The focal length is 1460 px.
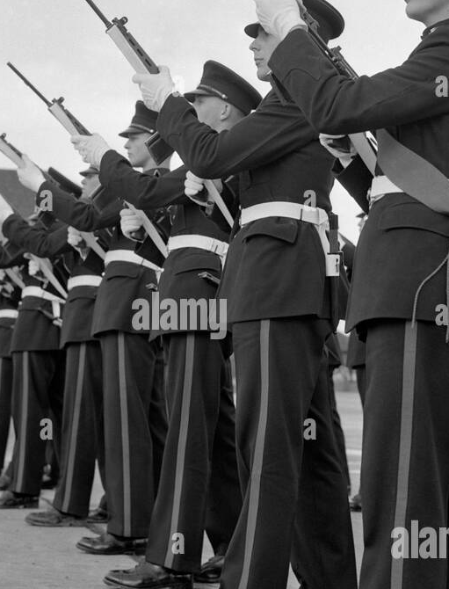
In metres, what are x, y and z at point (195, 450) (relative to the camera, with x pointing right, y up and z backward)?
(-0.10, -0.56, -5.19)

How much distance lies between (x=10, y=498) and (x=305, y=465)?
3.75 m

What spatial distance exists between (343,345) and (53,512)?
8.55 metres

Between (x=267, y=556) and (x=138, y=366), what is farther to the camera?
(x=138, y=366)

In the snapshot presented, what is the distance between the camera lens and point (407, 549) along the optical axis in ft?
10.8

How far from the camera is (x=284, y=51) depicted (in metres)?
3.61

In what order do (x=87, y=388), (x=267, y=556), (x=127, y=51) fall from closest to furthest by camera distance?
(x=267, y=556) < (x=127, y=51) < (x=87, y=388)

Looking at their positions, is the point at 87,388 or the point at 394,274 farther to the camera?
the point at 87,388

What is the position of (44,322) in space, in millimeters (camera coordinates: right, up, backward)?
(-1013, -155, -8161)

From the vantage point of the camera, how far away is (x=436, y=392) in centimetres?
335

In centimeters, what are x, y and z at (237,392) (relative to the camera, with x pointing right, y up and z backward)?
(4, -29, -434)

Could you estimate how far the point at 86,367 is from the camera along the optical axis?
697cm

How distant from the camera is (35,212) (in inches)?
308

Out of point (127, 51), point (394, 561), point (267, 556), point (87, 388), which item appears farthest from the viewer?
point (87, 388)

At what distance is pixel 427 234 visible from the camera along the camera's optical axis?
11.2 ft

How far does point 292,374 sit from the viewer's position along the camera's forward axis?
4.30 meters

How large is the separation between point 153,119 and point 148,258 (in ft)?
1.96

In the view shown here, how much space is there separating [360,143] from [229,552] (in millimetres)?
1338

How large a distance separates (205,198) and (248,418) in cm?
99

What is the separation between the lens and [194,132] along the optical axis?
173 inches

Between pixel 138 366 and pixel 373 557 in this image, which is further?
pixel 138 366

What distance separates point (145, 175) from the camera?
5.43 meters

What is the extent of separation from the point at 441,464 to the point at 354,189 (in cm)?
93
